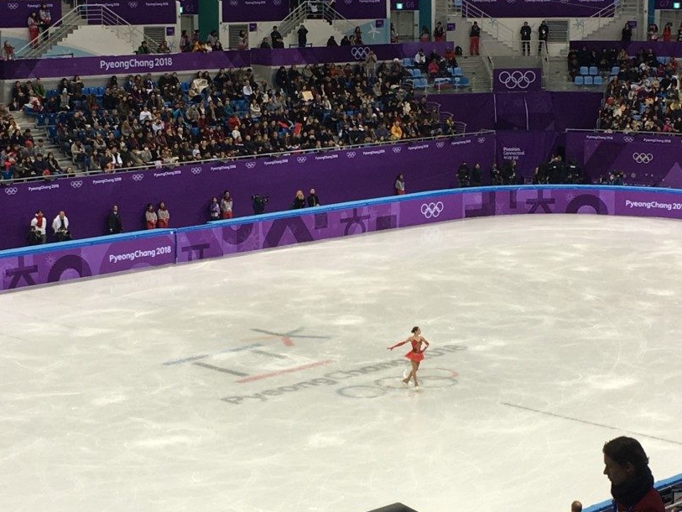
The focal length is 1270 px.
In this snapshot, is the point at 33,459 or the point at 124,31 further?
the point at 124,31

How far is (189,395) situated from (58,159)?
55.4ft

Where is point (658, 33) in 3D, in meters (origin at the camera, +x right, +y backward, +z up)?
(12.69, -50.56, 8.88)

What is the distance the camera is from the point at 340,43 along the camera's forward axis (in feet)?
162

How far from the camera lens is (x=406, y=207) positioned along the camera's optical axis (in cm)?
4171

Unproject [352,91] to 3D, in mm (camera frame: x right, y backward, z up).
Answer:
(426, -45873, 5933)

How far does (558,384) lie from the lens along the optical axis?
76.0ft

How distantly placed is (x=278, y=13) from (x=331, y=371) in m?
26.4

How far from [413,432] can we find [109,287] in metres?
14.0

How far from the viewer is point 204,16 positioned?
153 ft

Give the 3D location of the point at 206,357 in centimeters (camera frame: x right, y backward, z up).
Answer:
(-270, -2548, -203)

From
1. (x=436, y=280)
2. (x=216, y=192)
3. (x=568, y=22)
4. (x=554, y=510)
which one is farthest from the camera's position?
(x=568, y=22)

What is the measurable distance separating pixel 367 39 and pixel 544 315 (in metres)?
24.1

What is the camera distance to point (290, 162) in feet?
137

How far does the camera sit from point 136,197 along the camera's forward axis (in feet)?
124

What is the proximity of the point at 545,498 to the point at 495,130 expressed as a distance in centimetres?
3214

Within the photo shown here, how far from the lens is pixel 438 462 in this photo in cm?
1914

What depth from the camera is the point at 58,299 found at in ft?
102

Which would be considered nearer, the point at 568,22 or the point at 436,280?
the point at 436,280

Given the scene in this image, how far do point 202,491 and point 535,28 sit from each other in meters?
38.0

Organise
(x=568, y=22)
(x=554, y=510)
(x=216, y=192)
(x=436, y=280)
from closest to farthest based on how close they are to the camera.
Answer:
(x=554, y=510) < (x=436, y=280) < (x=216, y=192) < (x=568, y=22)

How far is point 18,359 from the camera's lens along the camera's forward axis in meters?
25.1

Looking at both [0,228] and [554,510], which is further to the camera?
[0,228]
